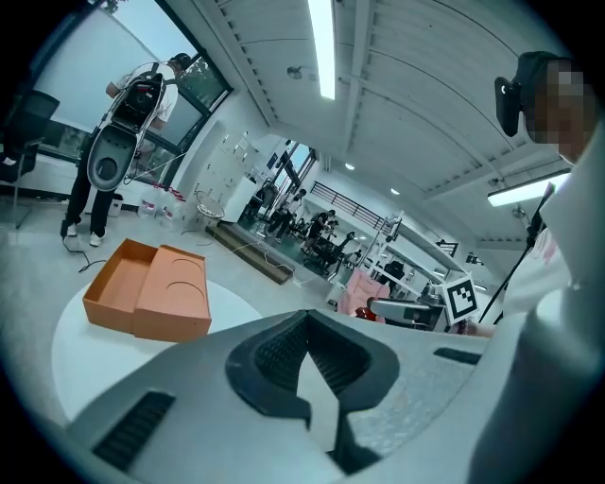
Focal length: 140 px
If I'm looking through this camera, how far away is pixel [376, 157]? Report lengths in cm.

Maybe 246.7 cm.

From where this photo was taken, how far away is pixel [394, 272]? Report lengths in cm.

Somewhere near 309.6 cm.

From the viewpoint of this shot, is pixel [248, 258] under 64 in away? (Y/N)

N

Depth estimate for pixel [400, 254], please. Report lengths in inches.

It's 92.1 in away.

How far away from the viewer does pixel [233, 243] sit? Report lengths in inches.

It's 98.1 in away.

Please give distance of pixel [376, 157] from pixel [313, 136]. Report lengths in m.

1.453 m

